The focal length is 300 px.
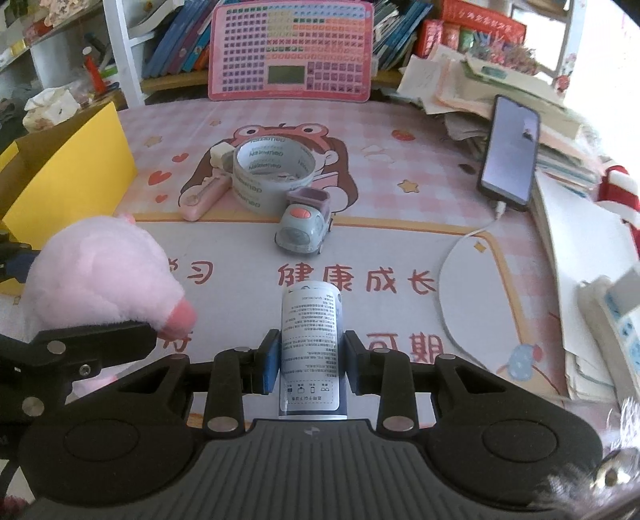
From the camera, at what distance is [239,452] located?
47 millimetres

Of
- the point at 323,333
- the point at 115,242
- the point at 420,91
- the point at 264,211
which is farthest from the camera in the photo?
the point at 420,91

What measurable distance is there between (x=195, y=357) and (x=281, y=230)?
4.94 inches

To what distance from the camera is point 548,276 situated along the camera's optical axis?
0.843 feet

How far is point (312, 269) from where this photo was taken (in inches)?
10.36

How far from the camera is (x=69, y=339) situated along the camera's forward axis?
0.075 m

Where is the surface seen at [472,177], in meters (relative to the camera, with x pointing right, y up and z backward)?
(0.227, 0.125, -0.360)

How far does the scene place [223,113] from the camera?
0.471 m

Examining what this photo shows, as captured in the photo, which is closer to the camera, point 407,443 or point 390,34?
point 407,443

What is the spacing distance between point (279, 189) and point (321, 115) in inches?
10.55

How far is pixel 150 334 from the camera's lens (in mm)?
105

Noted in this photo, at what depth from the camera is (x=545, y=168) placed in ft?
1.094

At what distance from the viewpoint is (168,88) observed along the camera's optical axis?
537 millimetres

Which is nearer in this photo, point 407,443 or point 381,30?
point 407,443

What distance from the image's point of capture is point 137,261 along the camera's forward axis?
0.105 meters

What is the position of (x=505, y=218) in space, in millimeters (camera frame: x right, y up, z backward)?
(243, 61, -311)

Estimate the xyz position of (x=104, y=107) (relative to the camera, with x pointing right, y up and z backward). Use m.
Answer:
(-0.245, 0.189, -0.254)

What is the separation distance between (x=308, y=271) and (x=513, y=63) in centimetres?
62.5

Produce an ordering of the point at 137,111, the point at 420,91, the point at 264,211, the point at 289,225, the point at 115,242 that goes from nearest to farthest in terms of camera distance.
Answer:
1. the point at 115,242
2. the point at 289,225
3. the point at 264,211
4. the point at 420,91
5. the point at 137,111

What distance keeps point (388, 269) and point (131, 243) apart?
0.212 meters

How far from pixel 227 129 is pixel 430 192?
32.3 cm

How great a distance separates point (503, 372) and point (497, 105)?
342mm

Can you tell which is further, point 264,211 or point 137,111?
point 137,111
